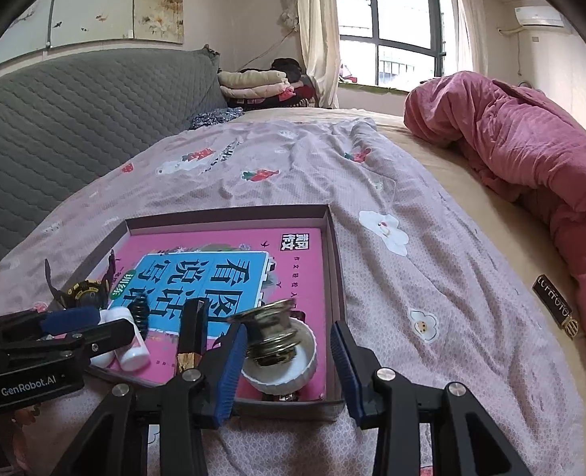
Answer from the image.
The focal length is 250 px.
**Does the gap between the lens and the point at [282, 468] exceed 8 centimeters? Answer in JSON.**
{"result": true}

**Does the gap between the lens and the point at [196, 114] exceed 200 centimeters? Answer in JSON.**
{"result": false}

**Does the gap between the lens and the point at [419, 389] exceed 3 centimeters? Answer in JSON.**
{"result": true}

**Does the gap between the lens and the point at [241, 96] exceed 400 centimeters? Answer in JSON.**
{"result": false}

